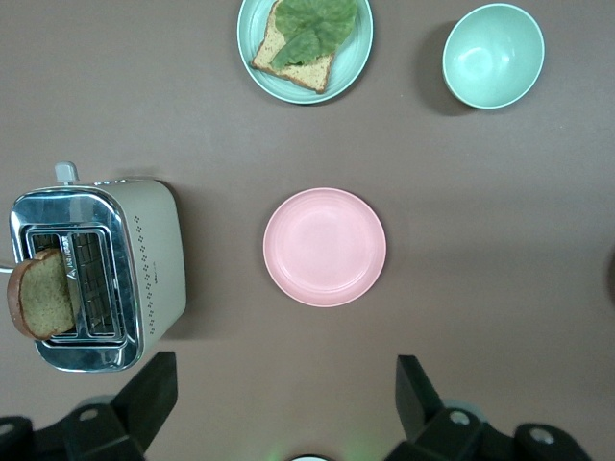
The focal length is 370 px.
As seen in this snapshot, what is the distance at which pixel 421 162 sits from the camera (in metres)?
0.591

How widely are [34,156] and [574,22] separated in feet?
2.857

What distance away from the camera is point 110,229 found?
455 mm

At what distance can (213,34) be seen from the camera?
22.37 inches

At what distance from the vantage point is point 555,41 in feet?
1.789

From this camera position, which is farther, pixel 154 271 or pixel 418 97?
pixel 418 97

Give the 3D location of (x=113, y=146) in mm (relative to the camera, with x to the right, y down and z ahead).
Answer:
(-325, -146, 611)

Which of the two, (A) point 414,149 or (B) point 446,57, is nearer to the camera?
(B) point 446,57

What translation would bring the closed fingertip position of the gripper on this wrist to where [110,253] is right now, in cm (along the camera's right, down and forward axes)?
(-24.0, -3.9, 29.9)

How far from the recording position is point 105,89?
594 millimetres

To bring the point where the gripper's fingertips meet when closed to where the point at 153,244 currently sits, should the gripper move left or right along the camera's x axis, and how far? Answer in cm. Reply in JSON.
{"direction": "left", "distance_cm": 21.0}

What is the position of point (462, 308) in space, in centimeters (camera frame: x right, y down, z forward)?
(26.1, 12.7, 63.6)

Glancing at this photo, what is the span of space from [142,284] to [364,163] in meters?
0.373

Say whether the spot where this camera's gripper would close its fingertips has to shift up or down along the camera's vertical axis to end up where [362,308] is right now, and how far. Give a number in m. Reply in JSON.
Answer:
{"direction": "down", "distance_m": 0.067}

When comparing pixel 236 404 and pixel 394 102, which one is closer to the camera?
pixel 394 102

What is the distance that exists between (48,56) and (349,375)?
731 millimetres

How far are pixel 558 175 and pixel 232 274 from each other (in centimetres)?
55.6

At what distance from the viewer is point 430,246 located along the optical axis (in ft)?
2.028

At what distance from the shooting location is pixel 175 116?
0.596 m

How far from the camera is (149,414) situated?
12.6 centimetres

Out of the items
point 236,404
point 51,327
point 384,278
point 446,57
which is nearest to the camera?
point 51,327

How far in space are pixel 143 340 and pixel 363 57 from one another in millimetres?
507

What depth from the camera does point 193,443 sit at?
721 mm

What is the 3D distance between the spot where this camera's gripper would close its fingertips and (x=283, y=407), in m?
0.593

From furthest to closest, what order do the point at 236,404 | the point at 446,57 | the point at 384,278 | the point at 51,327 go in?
the point at 236,404 → the point at 384,278 → the point at 446,57 → the point at 51,327

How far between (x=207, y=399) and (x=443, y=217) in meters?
0.542

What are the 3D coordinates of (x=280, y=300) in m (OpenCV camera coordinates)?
(-0.053, 0.115, 0.653)
